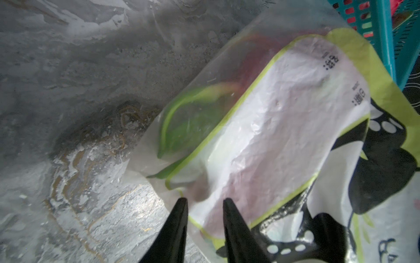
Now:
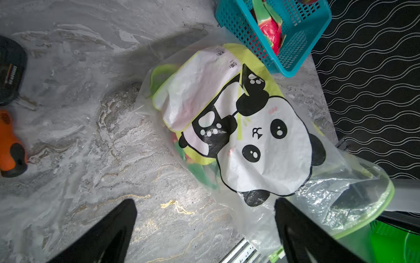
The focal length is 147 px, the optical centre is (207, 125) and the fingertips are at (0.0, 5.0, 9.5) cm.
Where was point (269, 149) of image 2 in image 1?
out of view
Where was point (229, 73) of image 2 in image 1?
[350, 119]
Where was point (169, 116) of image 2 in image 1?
[202, 208]
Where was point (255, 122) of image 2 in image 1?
[382, 225]
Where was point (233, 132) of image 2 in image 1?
[346, 257]
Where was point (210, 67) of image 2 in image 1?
[304, 100]
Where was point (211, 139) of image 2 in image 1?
[287, 259]
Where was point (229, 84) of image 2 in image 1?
[341, 143]
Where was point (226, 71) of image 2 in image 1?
[345, 115]
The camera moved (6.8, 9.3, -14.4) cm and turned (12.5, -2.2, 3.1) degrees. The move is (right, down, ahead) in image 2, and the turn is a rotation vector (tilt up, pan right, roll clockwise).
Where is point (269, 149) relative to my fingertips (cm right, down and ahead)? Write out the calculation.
Match in image 1: out of view, so can't triangulate
Depth ≈ 22.3 cm
Right of the camera ≈ 9.4 cm
Down from the camera ≈ 3.3 cm
Offset = (right, down, depth) − fingertips = (9.4, 3.3, 22.3) − (0.0, 5.0, 9.5) = (9.4, -1.7, 12.8) cm
Is that point where the fingertips would close? no
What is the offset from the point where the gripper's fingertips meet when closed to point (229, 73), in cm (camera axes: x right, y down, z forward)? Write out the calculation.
Match in image 1: (350, 119)
Lens distortion: small
Without the rotation = (350, 119) rotated by (-12.5, 2.2, -3.1) degrees = (363, 143)
Shift in x = 363 − 229 = 134 px
Pixels from centre = 363 − 207 = 156 px
Depth = (focal length × move right − pixels from centre × move ahead) ÷ shift = (147 × 6.8 − 156 × (-14.4)) ÷ 134 = (999.6 − (-2246.4)) ÷ 134 = 3246 ÷ 134 = 24.2 cm
Right of the camera ≈ 3.7 cm
Down from the camera ≈ -8.1 cm
Offset = (right, down, depth) − fingertips = (3.7, -8.1, 24.2) − (0.0, 5.0, 9.5) = (3.7, -13.1, 14.7) cm
Is that point where the fingertips would close? no
